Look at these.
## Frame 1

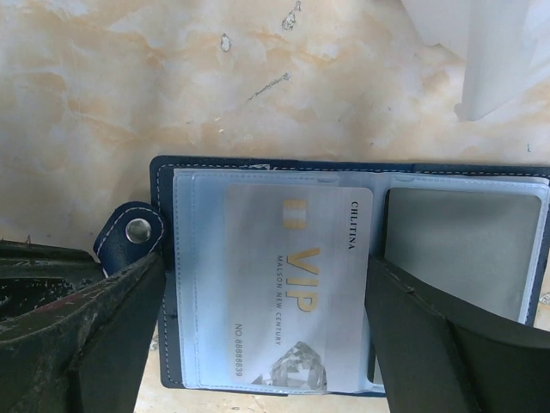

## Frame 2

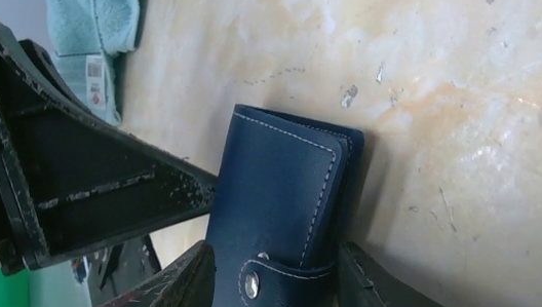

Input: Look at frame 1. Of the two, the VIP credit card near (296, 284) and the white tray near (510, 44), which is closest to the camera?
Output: the white tray
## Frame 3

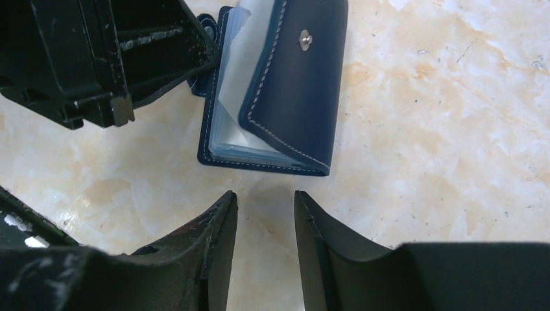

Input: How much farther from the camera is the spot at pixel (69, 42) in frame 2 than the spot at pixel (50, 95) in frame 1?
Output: 286 mm
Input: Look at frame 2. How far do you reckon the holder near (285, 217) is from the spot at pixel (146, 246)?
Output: about 188 mm
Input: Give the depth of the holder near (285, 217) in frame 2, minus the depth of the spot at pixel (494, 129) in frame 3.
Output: -34 mm
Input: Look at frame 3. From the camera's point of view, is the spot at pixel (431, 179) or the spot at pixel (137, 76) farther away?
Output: the spot at pixel (431, 179)
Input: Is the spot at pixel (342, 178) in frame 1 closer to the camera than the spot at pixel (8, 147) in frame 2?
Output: yes
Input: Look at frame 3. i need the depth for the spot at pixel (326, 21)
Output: about 140 mm
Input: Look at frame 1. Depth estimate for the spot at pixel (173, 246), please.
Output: about 149 mm
